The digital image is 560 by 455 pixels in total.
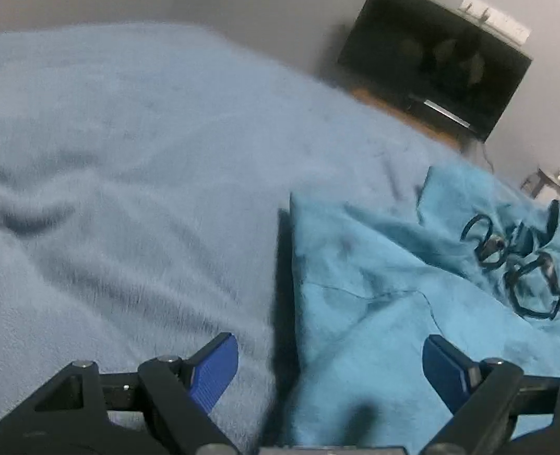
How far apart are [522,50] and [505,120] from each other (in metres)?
0.380

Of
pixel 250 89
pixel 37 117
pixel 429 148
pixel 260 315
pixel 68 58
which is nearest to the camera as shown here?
pixel 260 315

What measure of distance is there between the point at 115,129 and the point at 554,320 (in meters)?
0.536

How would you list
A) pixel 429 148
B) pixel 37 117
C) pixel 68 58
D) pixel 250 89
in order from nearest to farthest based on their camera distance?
pixel 37 117
pixel 68 58
pixel 250 89
pixel 429 148

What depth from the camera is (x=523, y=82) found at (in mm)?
1561

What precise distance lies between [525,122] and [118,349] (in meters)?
2.026

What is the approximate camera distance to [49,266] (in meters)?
0.217

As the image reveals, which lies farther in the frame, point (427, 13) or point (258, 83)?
point (427, 13)

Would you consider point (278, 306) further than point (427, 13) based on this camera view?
No

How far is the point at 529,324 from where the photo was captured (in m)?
0.356

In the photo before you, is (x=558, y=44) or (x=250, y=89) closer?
(x=250, y=89)

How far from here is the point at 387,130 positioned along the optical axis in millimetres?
789

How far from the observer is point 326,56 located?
6.194 feet

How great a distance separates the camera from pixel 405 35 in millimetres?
1525

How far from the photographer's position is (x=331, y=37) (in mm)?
1844

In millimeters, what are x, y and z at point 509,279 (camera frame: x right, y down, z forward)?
(267, 60, 398)

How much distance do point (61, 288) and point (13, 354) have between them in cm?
5.8

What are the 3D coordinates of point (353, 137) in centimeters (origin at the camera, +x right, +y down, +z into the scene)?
(12.1, -15.3, 64.1)

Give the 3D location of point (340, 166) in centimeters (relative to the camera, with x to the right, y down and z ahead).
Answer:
(7.8, -8.0, 50.4)

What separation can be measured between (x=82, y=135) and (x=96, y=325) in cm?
20.7

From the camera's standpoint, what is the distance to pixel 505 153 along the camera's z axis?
171.8cm

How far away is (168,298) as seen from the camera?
23.7cm

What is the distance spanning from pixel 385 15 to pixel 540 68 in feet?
2.700
